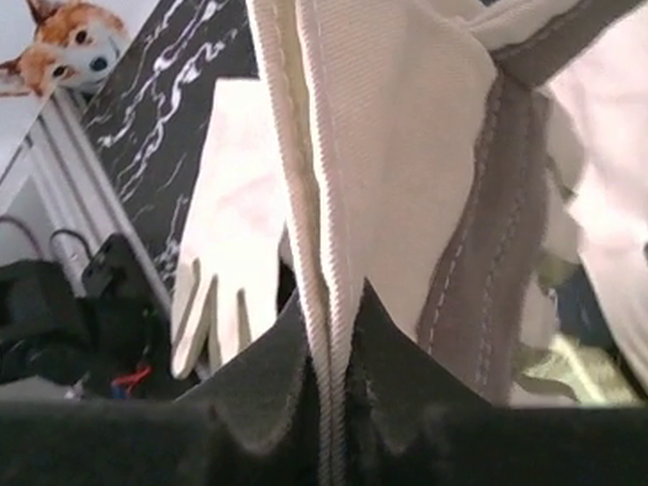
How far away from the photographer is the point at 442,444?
3.3cm

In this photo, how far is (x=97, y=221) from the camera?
27.90 inches

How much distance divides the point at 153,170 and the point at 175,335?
0.167 meters

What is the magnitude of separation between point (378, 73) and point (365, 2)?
0.042 feet

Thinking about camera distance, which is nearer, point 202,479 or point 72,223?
point 202,479

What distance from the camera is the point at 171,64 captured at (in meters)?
0.666

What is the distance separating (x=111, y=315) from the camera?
593 mm

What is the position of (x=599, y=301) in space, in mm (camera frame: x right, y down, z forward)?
(156, 33, 392)

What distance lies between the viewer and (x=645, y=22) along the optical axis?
0.386 metres

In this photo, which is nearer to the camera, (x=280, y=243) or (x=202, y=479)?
(x=202, y=479)

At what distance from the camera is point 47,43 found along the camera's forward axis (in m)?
0.736

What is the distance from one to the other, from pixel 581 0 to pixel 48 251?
689mm

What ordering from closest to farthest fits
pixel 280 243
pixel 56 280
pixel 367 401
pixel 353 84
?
pixel 367 401 < pixel 353 84 < pixel 280 243 < pixel 56 280

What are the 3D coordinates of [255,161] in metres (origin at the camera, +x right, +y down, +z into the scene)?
(-0.055, -0.067, 0.565)

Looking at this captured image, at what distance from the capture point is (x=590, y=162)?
40.7 centimetres

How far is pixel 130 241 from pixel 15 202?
22.3cm

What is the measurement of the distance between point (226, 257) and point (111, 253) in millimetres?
168

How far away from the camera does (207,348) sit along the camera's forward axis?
57.4 centimetres

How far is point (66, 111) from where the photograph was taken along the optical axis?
30.10 inches

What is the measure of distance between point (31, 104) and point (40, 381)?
0.373m

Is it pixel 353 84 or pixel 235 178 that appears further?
pixel 235 178

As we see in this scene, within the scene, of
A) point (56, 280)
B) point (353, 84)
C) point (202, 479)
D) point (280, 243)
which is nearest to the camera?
point (202, 479)

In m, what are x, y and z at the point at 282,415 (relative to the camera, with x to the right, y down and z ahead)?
(-0.004, 0.018, 0.074)
